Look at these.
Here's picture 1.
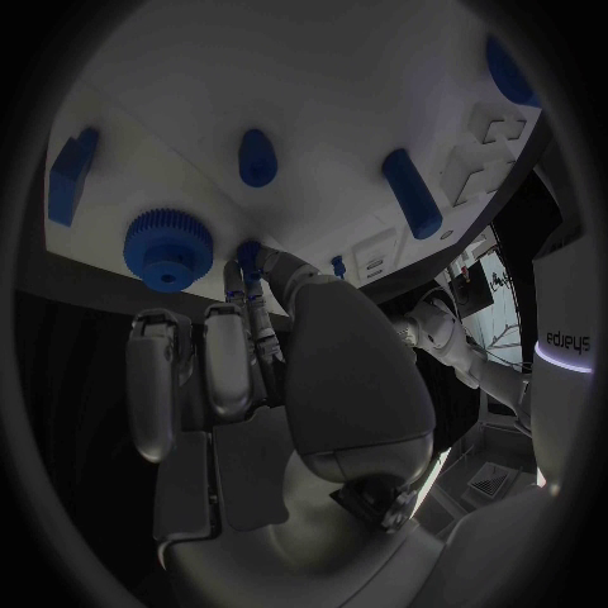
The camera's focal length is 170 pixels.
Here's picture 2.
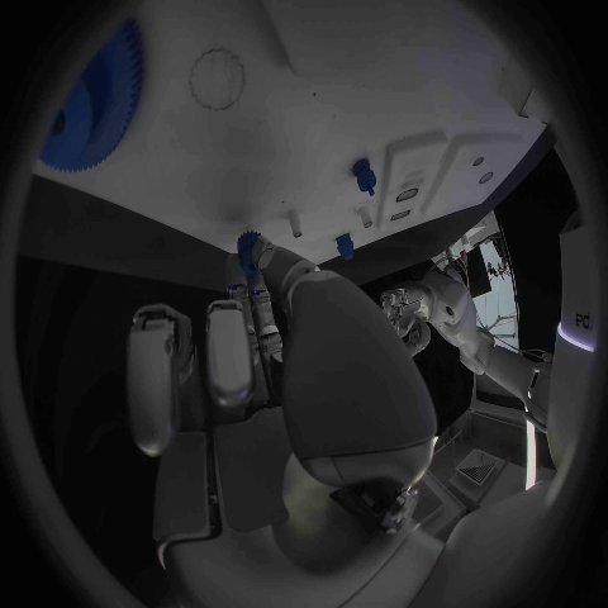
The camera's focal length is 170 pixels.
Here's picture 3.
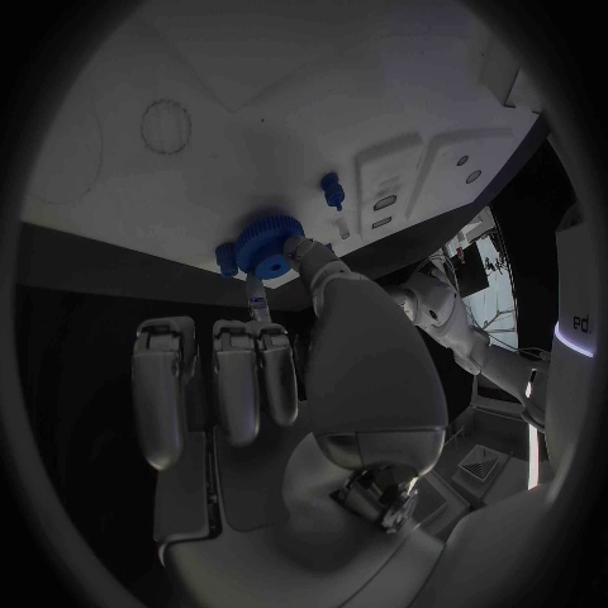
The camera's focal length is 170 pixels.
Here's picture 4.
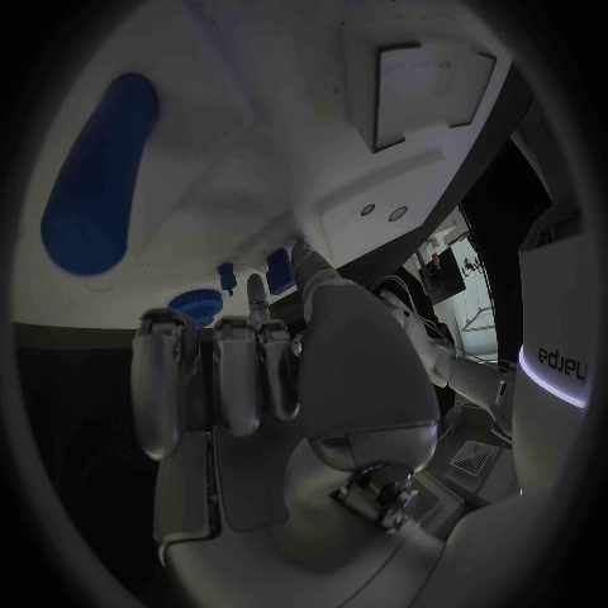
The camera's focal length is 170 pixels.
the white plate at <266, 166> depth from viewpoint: 7 centimeters
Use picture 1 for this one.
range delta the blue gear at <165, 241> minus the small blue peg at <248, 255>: -5 centimeters
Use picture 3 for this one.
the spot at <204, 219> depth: 11 centimeters
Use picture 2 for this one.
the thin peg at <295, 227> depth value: 14 centimeters
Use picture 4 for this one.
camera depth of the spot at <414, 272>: 118 centimeters
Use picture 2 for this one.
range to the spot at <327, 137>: 8 centimeters
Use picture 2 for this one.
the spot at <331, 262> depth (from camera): 31 centimeters
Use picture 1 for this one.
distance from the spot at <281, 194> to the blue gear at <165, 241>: 7 centimeters
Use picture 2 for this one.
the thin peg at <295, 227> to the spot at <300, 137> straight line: 7 centimeters
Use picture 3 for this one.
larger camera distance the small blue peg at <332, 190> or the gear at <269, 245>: The gear
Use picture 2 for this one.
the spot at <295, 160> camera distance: 10 centimeters
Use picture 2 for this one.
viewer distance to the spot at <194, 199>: 9 centimeters
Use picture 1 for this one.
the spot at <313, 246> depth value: 16 centimeters
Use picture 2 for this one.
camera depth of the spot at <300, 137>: 8 centimeters
